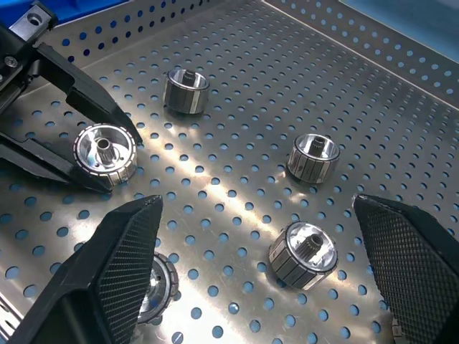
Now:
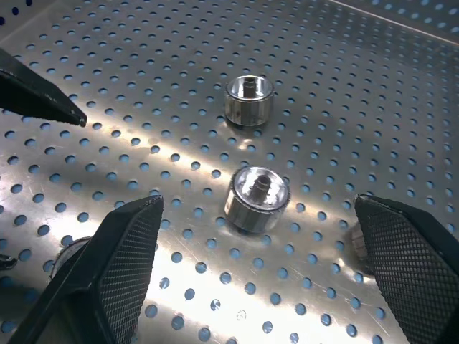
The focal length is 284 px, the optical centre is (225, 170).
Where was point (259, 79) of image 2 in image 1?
[328, 141]
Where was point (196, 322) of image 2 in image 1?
out of view
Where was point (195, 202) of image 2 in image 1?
[241, 241]
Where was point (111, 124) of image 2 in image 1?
[181, 148]
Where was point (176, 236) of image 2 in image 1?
[217, 269]
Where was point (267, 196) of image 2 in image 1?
[314, 255]
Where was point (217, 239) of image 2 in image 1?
[255, 283]
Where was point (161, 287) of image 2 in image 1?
[192, 316]
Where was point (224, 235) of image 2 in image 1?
[262, 282]
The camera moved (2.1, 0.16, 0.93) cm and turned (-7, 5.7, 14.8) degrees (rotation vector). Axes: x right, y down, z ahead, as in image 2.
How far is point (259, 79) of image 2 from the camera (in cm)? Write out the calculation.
Match in image 1: (328, 141)
Lens distortion: small
With the camera's turn undone = (328, 141) rotated by (7, -5.7, -14.8) degrees = (284, 85)
Disparity in x = 284 - 259 = 25 px
Pixels from centre = 284 - 225 = 59 px
Depth = (focal length * move right - pixels from centre * move ahead) / disparity = (284 * 2.1 - 59 * 0.93) / 25 = (596.4 - 54.87) / 25 = 541.53 / 25 = 21.7 cm
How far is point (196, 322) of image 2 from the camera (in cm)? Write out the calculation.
Match in image 1: out of view, so can't triangulate
Depth ~ 15.4 cm
